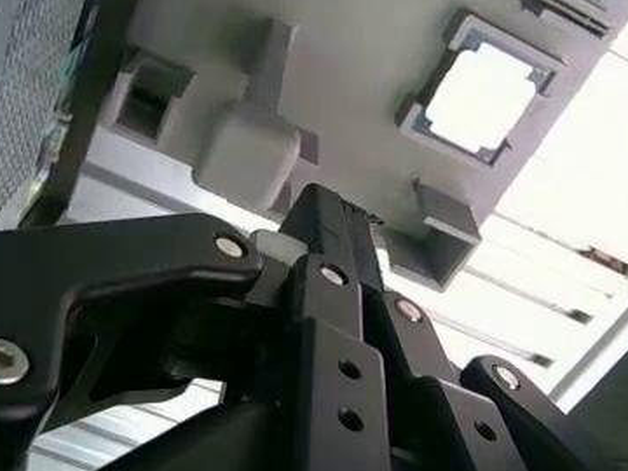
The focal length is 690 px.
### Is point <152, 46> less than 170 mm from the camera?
nope

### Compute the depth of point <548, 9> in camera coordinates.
313 mm

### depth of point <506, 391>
113 mm

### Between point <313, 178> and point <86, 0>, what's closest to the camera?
point <86, 0>

